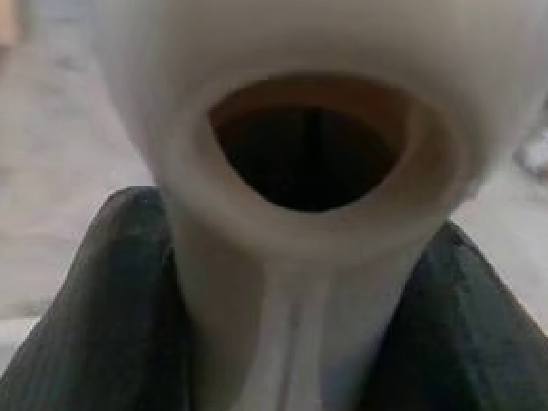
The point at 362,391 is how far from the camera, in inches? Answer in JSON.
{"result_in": 3.2}

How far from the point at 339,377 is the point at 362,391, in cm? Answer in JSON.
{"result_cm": 0.7}

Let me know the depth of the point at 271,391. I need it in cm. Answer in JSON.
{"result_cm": 7.7}

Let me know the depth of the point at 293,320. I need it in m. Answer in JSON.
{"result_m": 0.068}

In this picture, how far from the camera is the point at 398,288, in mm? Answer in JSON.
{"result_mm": 68}

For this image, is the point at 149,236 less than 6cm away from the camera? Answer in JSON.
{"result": false}

